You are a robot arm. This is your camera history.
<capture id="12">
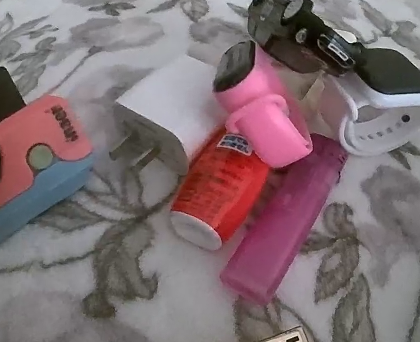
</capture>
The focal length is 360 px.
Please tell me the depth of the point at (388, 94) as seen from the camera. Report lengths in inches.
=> 5
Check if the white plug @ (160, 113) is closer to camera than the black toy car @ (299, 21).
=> No
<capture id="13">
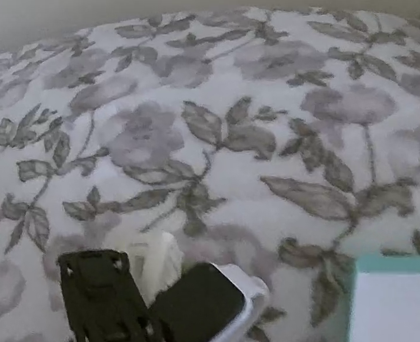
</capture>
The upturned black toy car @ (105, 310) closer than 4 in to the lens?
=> No
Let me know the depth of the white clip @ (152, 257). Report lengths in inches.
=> 7
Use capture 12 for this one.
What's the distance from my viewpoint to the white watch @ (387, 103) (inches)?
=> 5
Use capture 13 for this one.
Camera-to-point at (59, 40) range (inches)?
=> 17
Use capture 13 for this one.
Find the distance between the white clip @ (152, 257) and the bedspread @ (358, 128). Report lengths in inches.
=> 6
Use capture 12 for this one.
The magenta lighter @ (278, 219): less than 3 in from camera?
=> No
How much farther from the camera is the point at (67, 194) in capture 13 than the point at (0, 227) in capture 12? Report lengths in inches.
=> 5
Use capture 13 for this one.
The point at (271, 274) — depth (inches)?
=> 7
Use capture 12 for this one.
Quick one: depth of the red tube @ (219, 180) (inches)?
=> 5
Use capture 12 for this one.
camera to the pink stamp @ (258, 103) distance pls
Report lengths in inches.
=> 4
